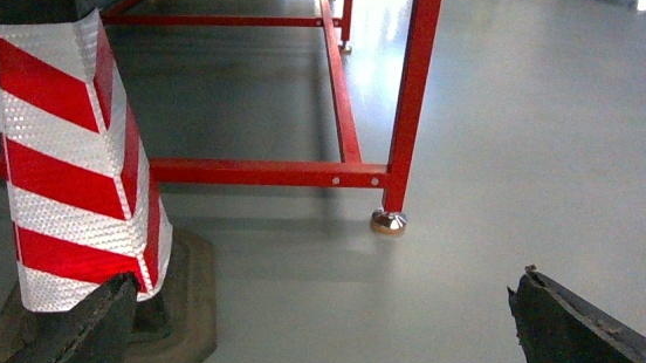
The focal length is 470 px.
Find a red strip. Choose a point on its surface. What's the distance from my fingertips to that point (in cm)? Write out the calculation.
Where the fingertips would meet: at (322, 286), depth ≈ 10.1 cm
Red strip: at (26, 76), depth ≈ 57.1 cm
Forward = object depth - fingertip depth = 57.1 - 10.1 = 47.0 cm
Right of the fingertips ≈ -32.0 cm
Down from the fingertips ≈ -15.0 cm
Total distance = √(forward² + right² + down²) = √(47.0² + (-32.0)² + (-15.0)²) = 58.8 cm
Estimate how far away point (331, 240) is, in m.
1.01
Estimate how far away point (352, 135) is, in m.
1.13
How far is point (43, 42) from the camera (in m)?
0.56
